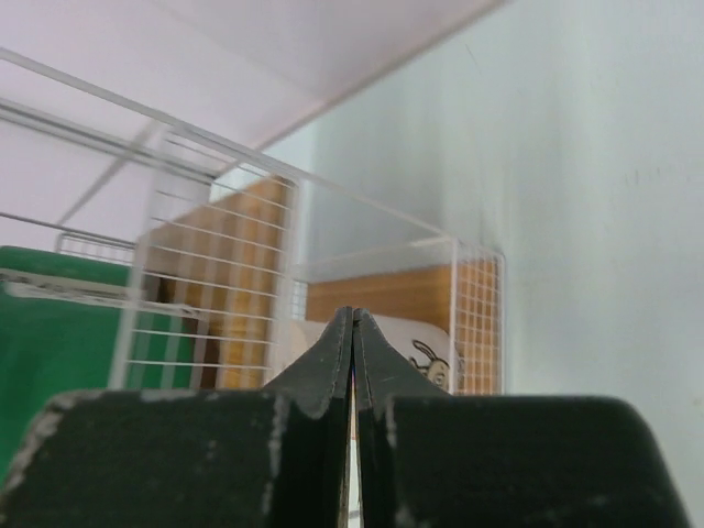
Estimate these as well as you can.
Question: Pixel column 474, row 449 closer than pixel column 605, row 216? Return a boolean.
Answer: True

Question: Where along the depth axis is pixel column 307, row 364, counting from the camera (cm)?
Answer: 9.4 centimetres

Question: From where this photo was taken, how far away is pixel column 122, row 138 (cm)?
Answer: 86.4 centimetres

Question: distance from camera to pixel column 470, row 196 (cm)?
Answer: 45.5 centimetres

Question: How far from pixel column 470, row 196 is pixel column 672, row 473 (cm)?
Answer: 28.7 centimetres

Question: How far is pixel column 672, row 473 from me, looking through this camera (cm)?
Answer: 28.6 centimetres

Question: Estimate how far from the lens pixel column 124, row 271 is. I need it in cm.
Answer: 32.2 centimetres

